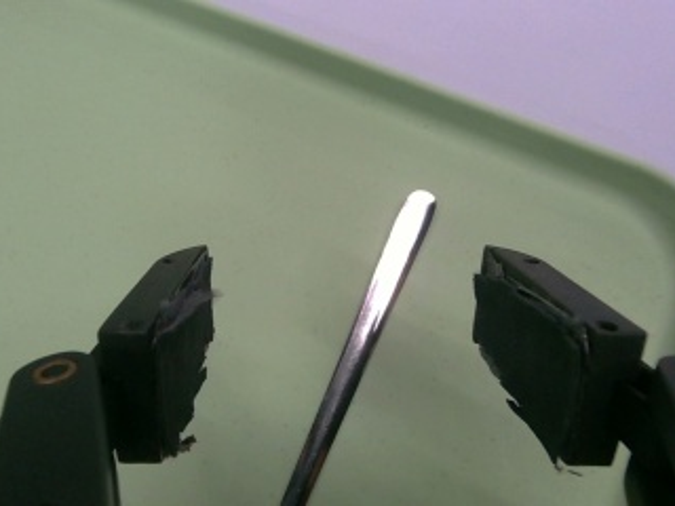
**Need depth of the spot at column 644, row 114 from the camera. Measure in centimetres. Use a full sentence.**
In this image, the depth of the spot at column 644, row 114 is roughly 16.8 centimetres.

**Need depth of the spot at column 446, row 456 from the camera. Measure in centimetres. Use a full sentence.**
In this image, the depth of the spot at column 446, row 456 is roughly 12.7 centimetres.

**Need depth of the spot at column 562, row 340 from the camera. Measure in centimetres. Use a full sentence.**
In this image, the depth of the spot at column 562, row 340 is roughly 7.6 centimetres.

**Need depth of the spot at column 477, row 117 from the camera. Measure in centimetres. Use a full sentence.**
In this image, the depth of the spot at column 477, row 117 is roughly 15.6 centimetres.

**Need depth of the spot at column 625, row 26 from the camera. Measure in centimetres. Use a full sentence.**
In this image, the depth of the spot at column 625, row 26 is roughly 18.2 centimetres.

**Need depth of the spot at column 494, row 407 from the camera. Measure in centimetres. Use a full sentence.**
In this image, the depth of the spot at column 494, row 407 is roughly 13.2 centimetres.

